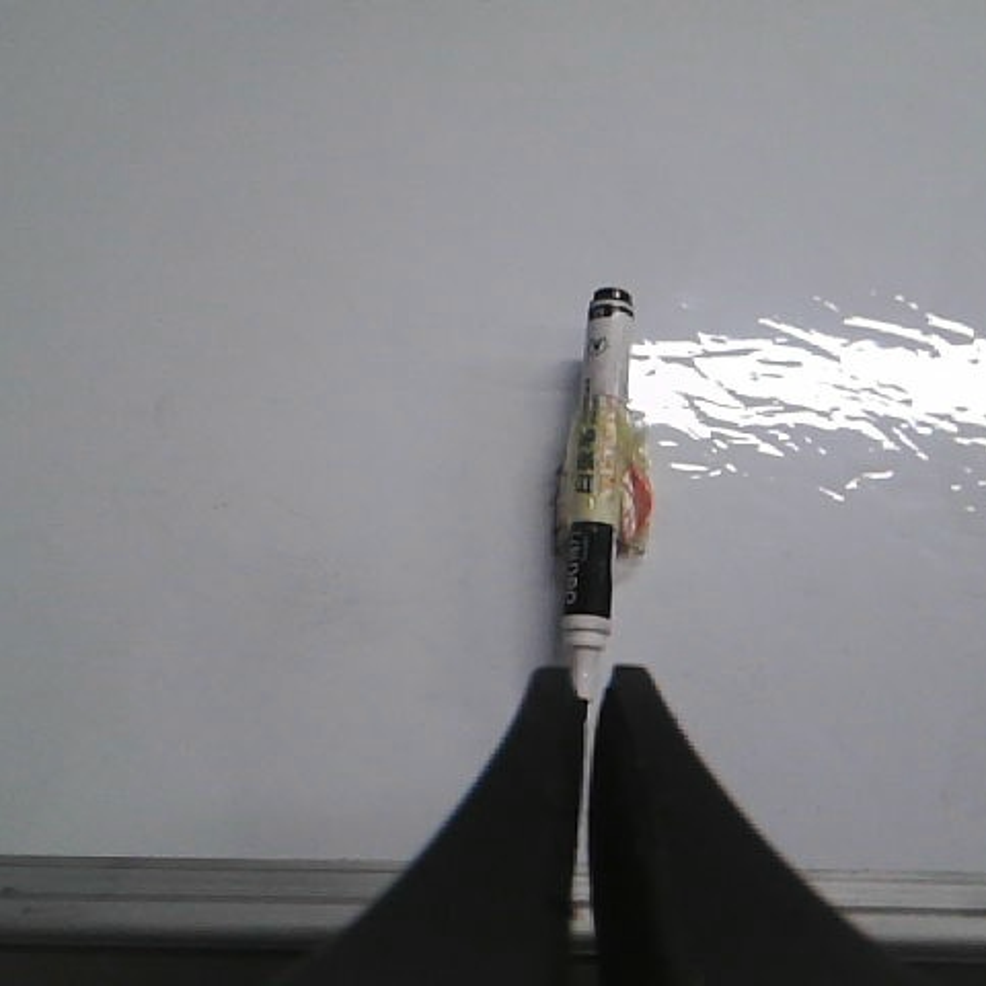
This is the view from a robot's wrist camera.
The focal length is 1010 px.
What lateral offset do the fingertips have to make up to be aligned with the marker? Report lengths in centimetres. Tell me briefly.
About 0.5 centimeters to the right, I think.

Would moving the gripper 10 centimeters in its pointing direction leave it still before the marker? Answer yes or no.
yes

